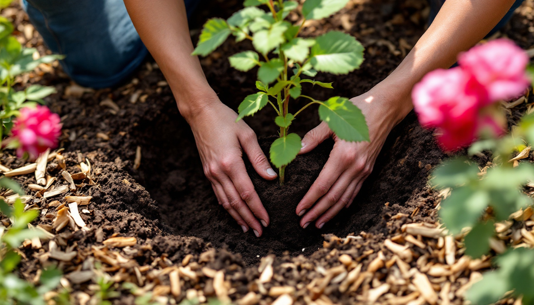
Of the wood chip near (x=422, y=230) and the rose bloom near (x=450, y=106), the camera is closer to the rose bloom.
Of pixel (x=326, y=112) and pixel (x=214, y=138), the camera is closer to pixel (x=326, y=112).
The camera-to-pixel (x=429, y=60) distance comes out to 68.8 centimetres.
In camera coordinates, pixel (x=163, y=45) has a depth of 74.7 centimetres.
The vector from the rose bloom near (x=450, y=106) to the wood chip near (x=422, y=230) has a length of 19.9 centimetres.
